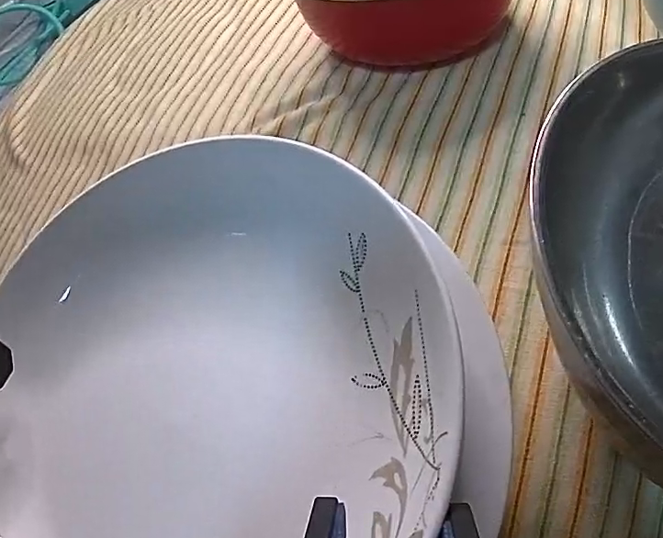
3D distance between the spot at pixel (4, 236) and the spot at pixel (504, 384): 28.9 centimetres
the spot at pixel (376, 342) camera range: 15.5 centimetres
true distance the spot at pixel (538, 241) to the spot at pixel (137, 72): 29.9 centimetres
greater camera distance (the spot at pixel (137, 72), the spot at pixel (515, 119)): the spot at pixel (137, 72)
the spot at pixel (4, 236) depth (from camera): 29.6 centimetres
